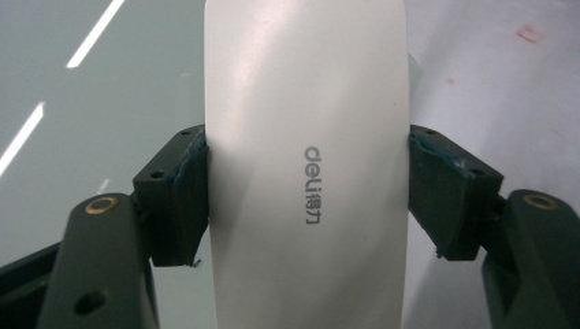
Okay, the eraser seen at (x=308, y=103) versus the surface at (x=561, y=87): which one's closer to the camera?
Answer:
The eraser seen at (x=308, y=103) sits closer.
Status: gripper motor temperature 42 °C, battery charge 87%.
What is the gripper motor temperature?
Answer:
The gripper motor temperature is 42 °C.
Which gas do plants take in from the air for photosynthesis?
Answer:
Carbon dioxide
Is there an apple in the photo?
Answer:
No, there is no apple in view.
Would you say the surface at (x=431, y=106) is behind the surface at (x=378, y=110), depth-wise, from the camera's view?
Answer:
yes
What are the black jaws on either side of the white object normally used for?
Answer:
They are used for gripping and holding objects.
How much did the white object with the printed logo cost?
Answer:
I can't tell its price from the photo.
